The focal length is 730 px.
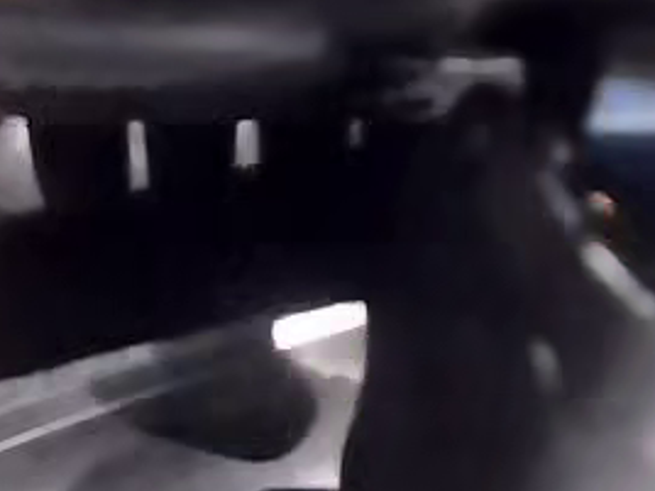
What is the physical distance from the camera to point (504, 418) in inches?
2.17

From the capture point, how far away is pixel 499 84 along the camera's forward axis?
0.058m

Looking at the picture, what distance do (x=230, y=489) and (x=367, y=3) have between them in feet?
0.196

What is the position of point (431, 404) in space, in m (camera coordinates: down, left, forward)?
(0.013, -0.008, 0.062)

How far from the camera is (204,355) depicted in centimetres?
7.6

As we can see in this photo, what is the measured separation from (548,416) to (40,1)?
0.046 metres

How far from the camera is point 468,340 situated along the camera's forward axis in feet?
0.189

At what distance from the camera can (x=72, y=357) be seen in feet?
0.229

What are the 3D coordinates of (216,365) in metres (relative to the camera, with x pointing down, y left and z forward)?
(0.013, 0.012, 0.077)

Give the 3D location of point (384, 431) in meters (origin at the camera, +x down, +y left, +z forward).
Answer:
(0.017, -0.005, 0.068)

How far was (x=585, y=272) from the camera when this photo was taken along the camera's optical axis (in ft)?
0.161

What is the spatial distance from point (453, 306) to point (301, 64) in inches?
0.88

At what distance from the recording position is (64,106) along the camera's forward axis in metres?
0.064

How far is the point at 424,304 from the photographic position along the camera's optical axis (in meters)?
0.062

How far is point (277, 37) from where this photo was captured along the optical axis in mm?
54

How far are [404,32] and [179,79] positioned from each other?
0.018 meters
